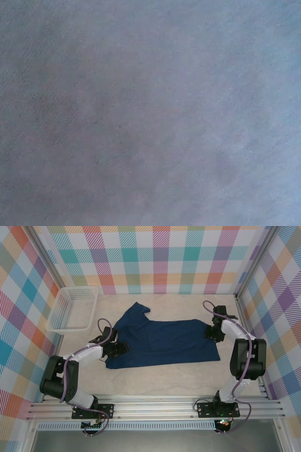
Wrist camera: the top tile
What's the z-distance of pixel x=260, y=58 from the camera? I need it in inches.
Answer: 5.6 in
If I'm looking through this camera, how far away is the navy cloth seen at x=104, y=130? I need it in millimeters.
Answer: 117 mm
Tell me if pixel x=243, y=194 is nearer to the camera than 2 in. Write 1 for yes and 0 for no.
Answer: 0
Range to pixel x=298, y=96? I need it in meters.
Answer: 0.150 m
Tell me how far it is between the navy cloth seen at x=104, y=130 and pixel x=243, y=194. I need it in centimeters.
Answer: 5.3 cm
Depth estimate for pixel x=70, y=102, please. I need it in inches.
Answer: 4.4 in
